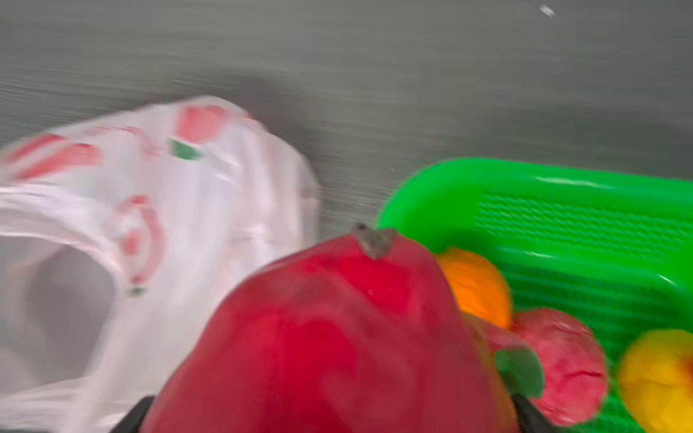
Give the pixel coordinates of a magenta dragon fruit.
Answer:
[329, 369]

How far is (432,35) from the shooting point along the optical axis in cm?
40.5

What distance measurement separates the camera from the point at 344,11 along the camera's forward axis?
432 mm

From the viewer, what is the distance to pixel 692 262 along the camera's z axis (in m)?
0.30

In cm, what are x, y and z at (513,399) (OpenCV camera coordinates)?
(3.6, 3.7, 9.3)

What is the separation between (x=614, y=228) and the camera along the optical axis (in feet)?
0.95

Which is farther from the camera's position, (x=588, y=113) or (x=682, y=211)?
(x=588, y=113)

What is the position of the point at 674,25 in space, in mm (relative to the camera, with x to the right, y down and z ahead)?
(291, -159, 358)

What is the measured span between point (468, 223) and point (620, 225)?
101 millimetres

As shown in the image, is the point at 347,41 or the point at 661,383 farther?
the point at 347,41

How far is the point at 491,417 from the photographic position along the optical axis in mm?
76

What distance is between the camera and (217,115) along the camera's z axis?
1.076ft

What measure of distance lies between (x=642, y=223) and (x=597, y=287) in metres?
0.07

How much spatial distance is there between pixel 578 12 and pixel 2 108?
2.249 feet

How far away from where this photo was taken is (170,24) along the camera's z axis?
481 mm

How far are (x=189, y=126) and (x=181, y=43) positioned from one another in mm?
210

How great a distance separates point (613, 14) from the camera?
371mm

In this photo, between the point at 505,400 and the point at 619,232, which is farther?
the point at 619,232
